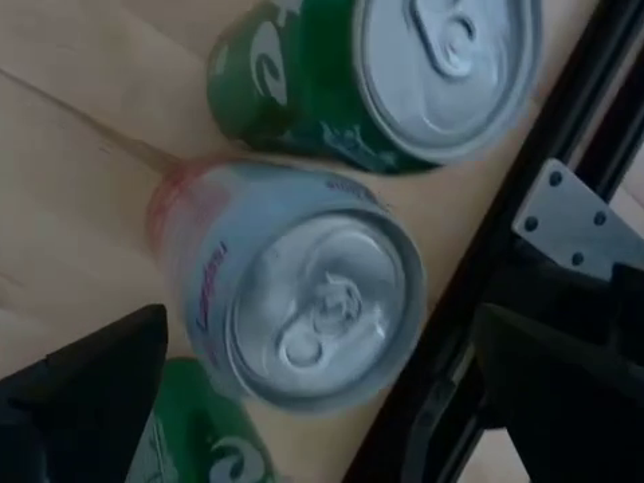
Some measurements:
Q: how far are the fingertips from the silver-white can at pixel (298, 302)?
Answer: 1.2 cm
